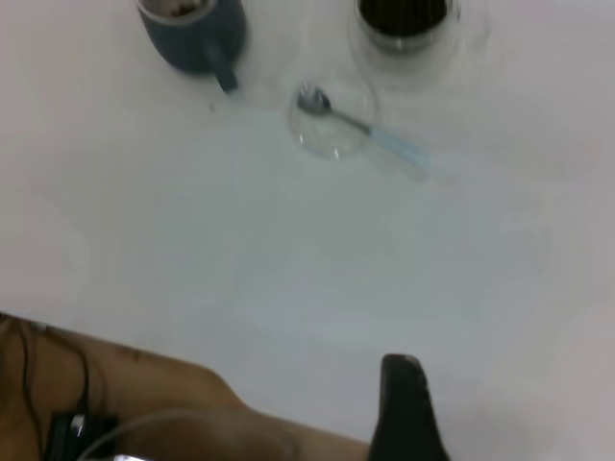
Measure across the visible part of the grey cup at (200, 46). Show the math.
Real size ≈ 8.2 cm
Endpoints: (155, 46), (243, 46)
Size in pixels = 243 - 155 = 88 px
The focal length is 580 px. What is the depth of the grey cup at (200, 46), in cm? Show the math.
Depth = focal length · real size / size in pixels = 580 · 8.2 / 88 = 54.0 cm
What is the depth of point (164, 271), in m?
0.545
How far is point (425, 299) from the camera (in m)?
0.513
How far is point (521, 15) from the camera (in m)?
0.562
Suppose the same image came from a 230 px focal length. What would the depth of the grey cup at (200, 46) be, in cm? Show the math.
Depth = focal length · real size / size in pixels = 230 · 8.2 / 88 = 21.4 cm
